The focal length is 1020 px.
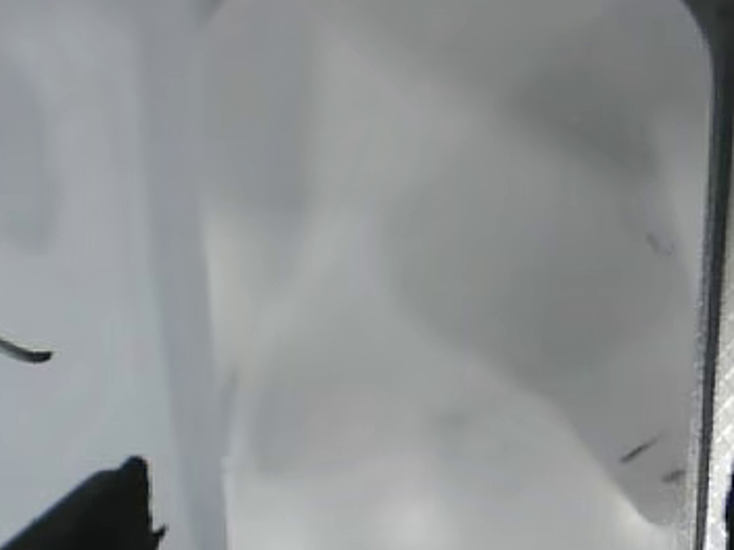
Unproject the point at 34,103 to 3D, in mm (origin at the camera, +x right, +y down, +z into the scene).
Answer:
(-49, -25, 157)

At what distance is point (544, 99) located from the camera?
0.118m

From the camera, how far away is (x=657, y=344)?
0.397 ft

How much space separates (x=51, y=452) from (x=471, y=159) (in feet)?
0.315

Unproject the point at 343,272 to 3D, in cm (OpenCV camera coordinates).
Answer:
(-0.3, 0.0, 12.5)

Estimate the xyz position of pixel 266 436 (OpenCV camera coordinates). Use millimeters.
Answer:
(-13, 21, 132)

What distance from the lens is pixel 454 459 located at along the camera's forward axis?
12.9 cm

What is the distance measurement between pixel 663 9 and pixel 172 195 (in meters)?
0.078

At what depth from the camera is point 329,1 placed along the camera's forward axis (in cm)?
12.0

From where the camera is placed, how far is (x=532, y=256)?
0.121 m

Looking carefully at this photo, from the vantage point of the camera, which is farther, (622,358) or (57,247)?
(57,247)

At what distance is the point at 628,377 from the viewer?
0.122 metres

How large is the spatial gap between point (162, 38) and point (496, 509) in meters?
0.081

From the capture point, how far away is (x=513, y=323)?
0.123 m

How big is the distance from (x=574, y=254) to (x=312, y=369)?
3.5 cm

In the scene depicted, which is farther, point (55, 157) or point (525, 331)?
point (55, 157)

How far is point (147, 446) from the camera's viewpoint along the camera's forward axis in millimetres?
173

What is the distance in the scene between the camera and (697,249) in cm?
11.9

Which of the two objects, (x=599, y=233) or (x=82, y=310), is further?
(x=82, y=310)

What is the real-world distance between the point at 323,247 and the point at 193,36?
0.146ft
